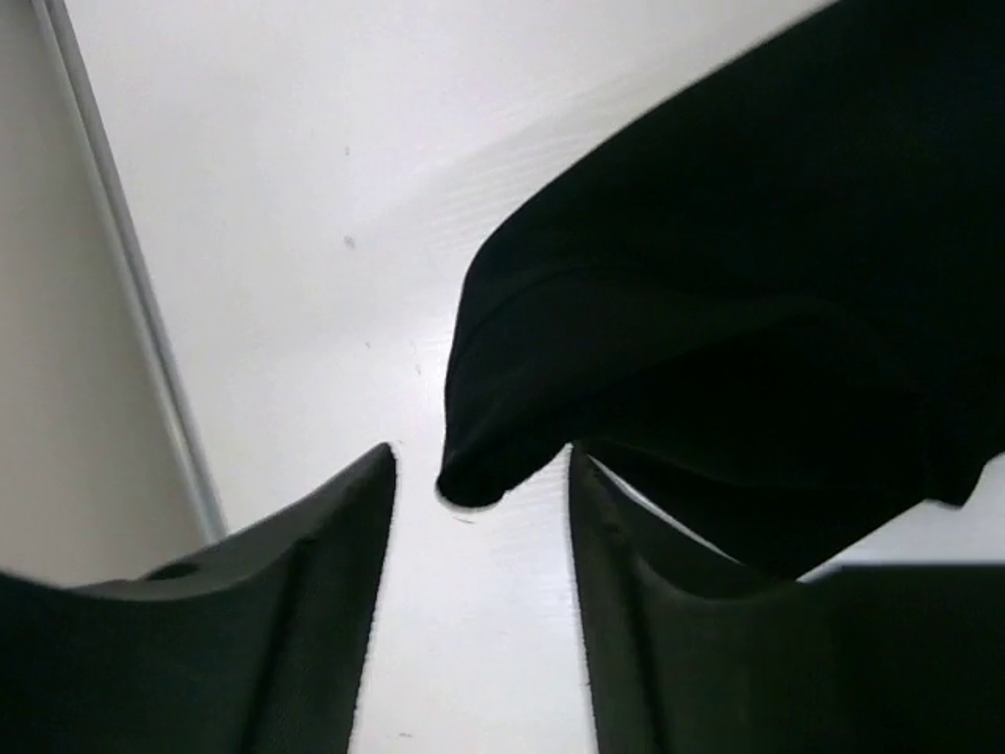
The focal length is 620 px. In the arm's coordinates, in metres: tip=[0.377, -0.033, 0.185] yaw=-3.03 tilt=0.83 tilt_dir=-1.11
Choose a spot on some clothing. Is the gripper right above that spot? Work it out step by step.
Clothing: at (748, 299)
Where the gripper would land: (587, 391)
Error right in the image ≈ 0.062 m
Error up in the image ≈ 0.039 m
Image right, in the arm's axes = (cos(yaw), sin(yaw)) = (cos(-3.03), sin(-3.03)) = (-0.994, -0.111)
Image up, in the arm's axes = (-sin(yaw), cos(yaw)) = (0.111, -0.994)
Move = error right * image right + error up * image up = 0.062 * (-0.994, -0.111) + 0.039 * (0.111, -0.994) = (-0.057, -0.046) m
Target = tip + move = (0.377, -0.033) + (-0.057, -0.046) = (0.320, -0.079) m
Length of the move = sqrt((-0.057)^2 + (-0.046)^2) = 0.073 m
Lined up (within 0.02 m)? 0.073 >= 0.02, so no
